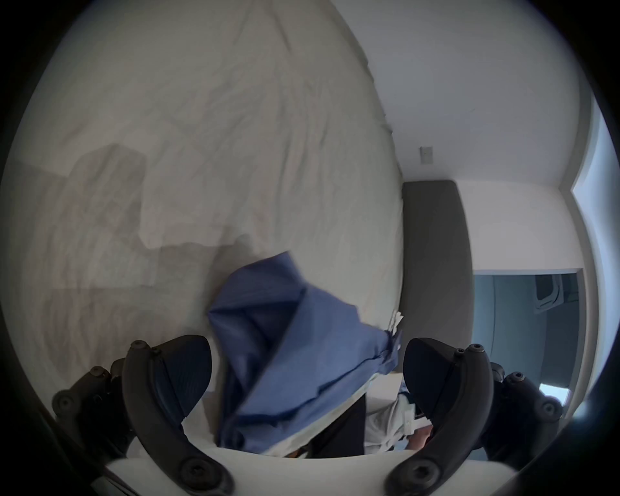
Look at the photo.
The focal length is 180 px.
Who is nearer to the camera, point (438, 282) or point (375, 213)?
point (375, 213)
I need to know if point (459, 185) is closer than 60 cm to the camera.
no
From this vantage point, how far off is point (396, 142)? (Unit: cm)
114.6 cm
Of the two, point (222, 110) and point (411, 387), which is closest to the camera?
point (411, 387)
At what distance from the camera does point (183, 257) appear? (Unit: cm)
8.3 cm
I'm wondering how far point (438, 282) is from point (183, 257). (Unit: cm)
123.1 cm
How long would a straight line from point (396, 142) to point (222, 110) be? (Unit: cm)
145.7 cm
